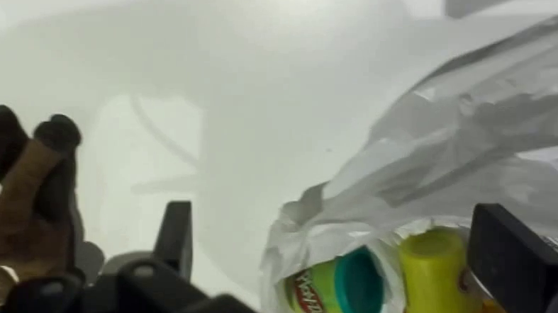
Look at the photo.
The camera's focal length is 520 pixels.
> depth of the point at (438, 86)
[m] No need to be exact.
0.28 m.
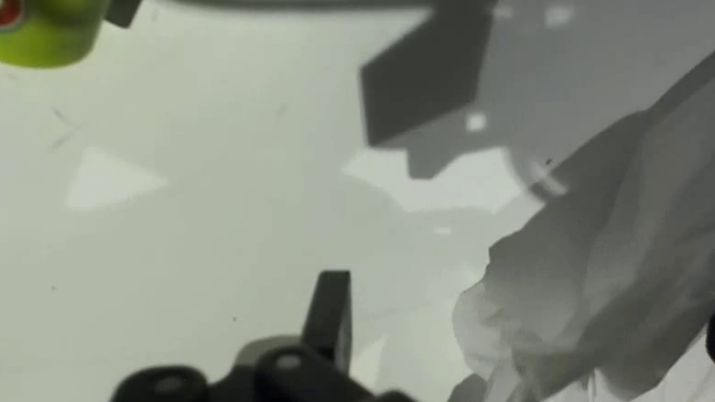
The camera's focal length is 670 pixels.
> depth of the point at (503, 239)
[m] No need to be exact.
0.24 m.
